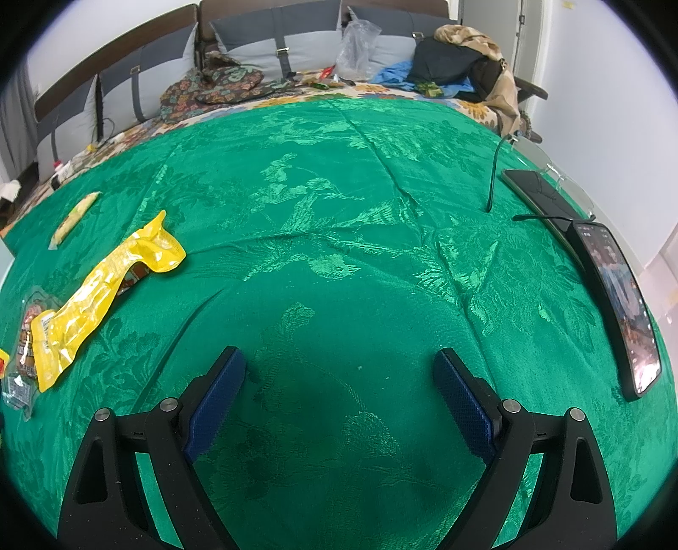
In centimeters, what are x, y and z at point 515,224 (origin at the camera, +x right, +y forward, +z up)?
(15.2, 18.0, 4.7)

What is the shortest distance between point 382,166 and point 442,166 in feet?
0.214

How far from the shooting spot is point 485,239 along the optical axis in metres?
0.167

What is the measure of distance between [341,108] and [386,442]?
0.423 metres

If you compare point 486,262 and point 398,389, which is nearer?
point 398,389

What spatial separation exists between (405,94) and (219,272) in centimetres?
93.5

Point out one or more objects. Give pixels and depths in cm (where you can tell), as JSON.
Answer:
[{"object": "sausage", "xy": [25, 338]}, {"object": "pale packet", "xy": [73, 218]}, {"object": "eyeglasses", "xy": [493, 173], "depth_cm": 22.0}, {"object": "plastic bag", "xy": [358, 40]}]

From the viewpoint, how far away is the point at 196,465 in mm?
85

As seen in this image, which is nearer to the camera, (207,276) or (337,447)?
(337,447)

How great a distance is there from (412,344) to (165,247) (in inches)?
6.45

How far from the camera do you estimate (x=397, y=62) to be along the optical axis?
86.4 centimetres

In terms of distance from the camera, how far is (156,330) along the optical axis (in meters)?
0.126

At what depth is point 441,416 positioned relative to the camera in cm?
10.0

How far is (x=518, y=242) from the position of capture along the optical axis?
0.167 m

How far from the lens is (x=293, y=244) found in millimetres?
164

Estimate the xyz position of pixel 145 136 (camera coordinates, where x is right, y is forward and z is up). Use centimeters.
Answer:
(-65.7, 62.1, 49.8)

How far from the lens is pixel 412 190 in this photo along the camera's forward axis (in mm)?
201

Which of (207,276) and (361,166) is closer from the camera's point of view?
(207,276)
